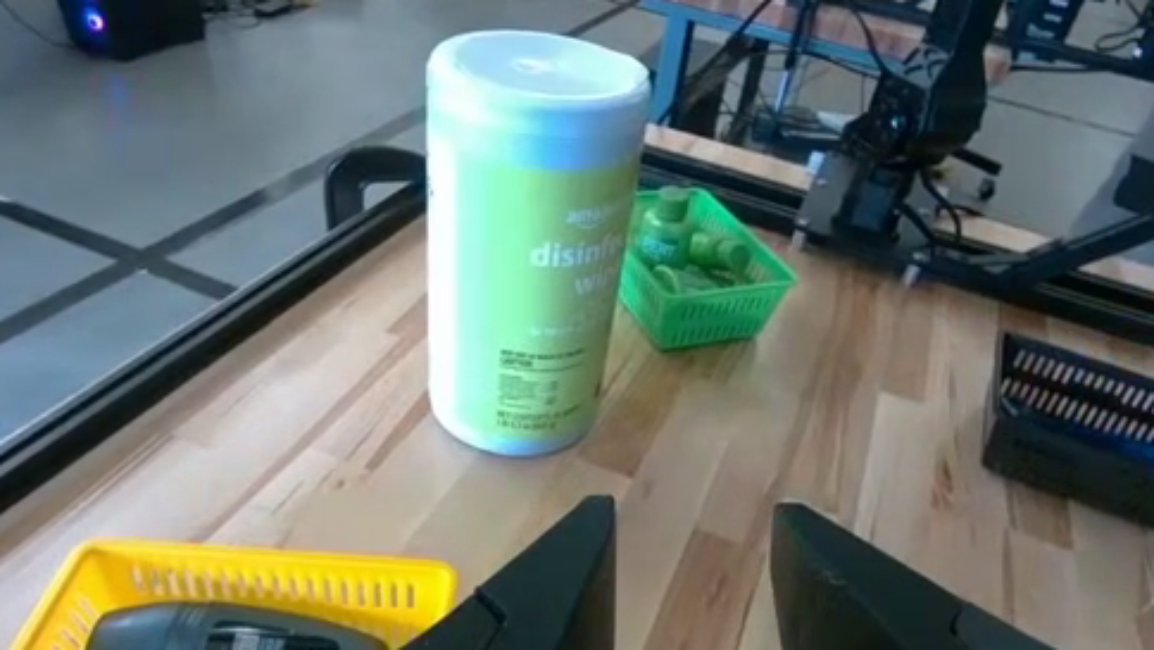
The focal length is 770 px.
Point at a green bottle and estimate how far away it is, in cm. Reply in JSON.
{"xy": [665, 220], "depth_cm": 55.8}
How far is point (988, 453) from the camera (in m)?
0.51
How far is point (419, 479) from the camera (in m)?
0.44
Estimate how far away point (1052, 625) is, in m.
0.43
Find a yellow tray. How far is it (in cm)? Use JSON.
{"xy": [374, 594], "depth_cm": 33.1}
